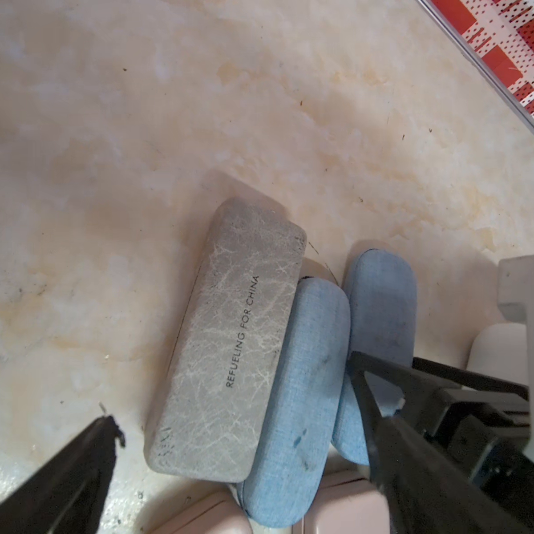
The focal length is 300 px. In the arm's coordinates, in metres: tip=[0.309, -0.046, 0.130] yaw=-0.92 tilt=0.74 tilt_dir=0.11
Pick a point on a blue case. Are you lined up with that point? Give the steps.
Blue case: pixel (277, 490)
Where the gripper would land if it went straight down: (181, 380)
Error right in the picture ≈ 0.064 m
Error up in the picture ≈ -0.069 m
Picture right, in the arm's axes = (cos(yaw), sin(yaw)) = (cos(-0.92), sin(-0.92)) = (0.606, -0.796)
Picture up, in the arm's axes = (-sin(yaw), cos(yaw)) = (0.796, 0.606)
Move = error right × picture right + error up × picture up = 0.064 × (0.606, -0.796) + (-0.069) × (0.796, 0.606) = (-0.016, -0.093) m
Target = tip + move = (0.309, -0.046) + (-0.016, -0.093) = (0.293, -0.139) m
Distance to move = √((-0.016)² + (-0.093)²) = 0.094 m
Lined up (within 0.02 m)? 0.094 ≥ 0.02, so no
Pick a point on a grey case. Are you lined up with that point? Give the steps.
Grey case: pixel (206, 418)
Where the gripper would land if it went straight down: (181, 380)
Error right in the picture ≈ 0.016 m
Error up in the picture ≈ -0.021 m
Picture right, in the arm's axes = (cos(yaw), sin(yaw)) = (cos(-0.92), sin(-0.92)) = (0.606, -0.796)
Picture up, in the arm's axes = (-sin(yaw), cos(yaw)) = (0.796, 0.606)
Move = error right × picture right + error up × picture up = 0.016 × (0.606, -0.796) + (-0.021) × (0.796, 0.606) = (-0.007, -0.025) m
Target = tip + move = (0.309, -0.046) + (-0.007, -0.025) = (0.302, -0.071) m
Distance to move = √((-0.007)² + (-0.025)²) = 0.026 m
Lined up (within 0.02 m)? 0.026 ≥ 0.02, so no
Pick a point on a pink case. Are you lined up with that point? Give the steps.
Pink case: pixel (348, 507)
Where the gripper would land if it went straight down: (181, 380)
Error right in the picture ≈ 0.125 m
Error up in the picture ≈ -0.094 m
Picture right, in the arm's axes = (cos(yaw), sin(yaw)) = (cos(-0.92), sin(-0.92)) = (0.606, -0.796)
Picture up, in the arm's axes = (-sin(yaw), cos(yaw)) = (0.796, 0.606)
Move = error right × picture right + error up × picture up = 0.125 × (0.606, -0.796) + (-0.094) × (0.796, 0.606) = (0.001, -0.156) m
Target = tip + move = (0.309, -0.046) + (0.001, -0.156) = (0.310, -0.202) m
Distance to move = √(0.001² + (-0.156)²) = 0.156 m
Lined up (within 0.02 m)? 0.156 ≥ 0.02, so no
